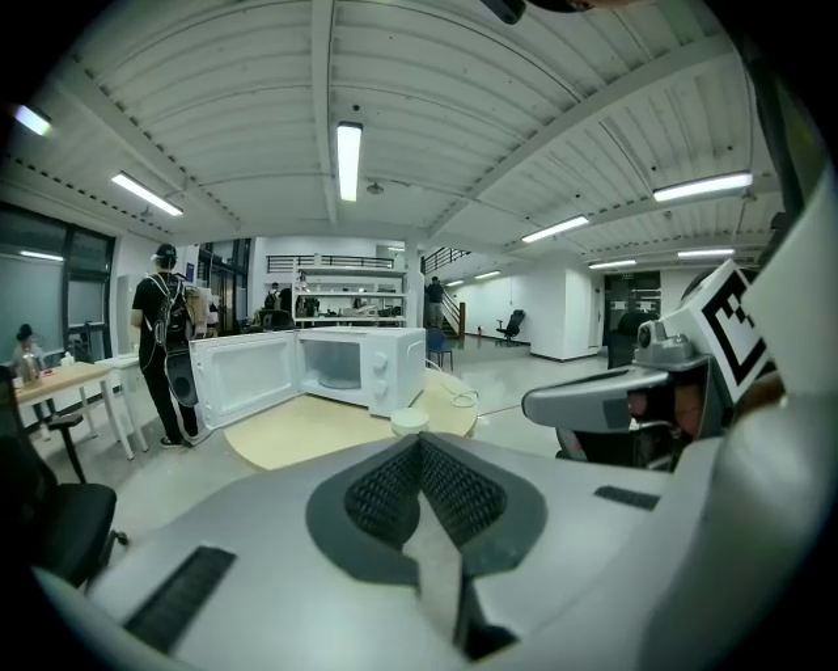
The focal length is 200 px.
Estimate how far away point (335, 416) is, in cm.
58.0
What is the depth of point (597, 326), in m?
4.95
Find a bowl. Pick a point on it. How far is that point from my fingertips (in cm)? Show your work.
Where the fingertips would meet: at (431, 427), depth ≈ 11.0 cm
Bowl: at (409, 421), depth ≈ 48.8 cm
Ahead = object depth - fingertip depth = 48.8 - 11.0 = 37.8 cm
Right of the fingertips ≈ -3.1 cm
Down from the fingertips ≈ 16.7 cm
Straight-line distance = √(ahead² + right² + down²) = √(37.8² + (-3.1)² + 16.7²) = 41.4 cm
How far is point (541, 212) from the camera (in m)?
2.84
